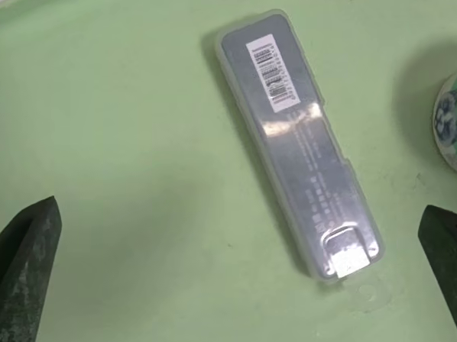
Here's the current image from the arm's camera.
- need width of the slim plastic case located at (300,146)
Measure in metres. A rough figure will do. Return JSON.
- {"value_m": 0.04}
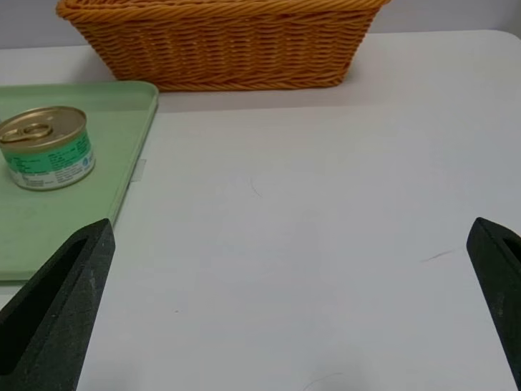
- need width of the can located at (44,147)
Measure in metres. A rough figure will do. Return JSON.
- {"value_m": 0.06}
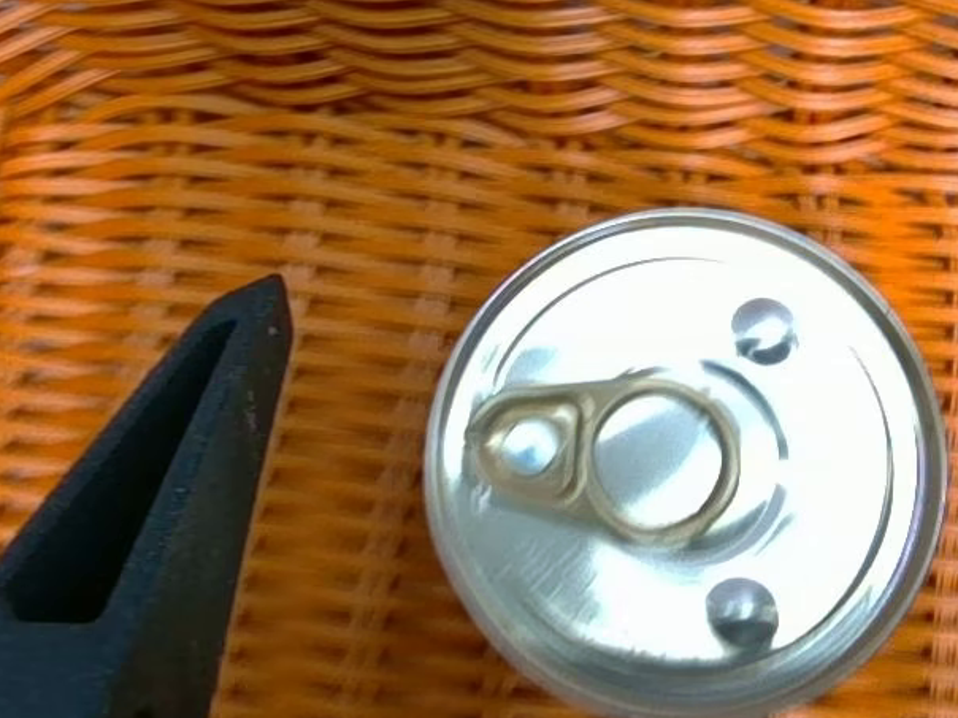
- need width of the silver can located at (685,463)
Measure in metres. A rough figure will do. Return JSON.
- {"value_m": 0.07}
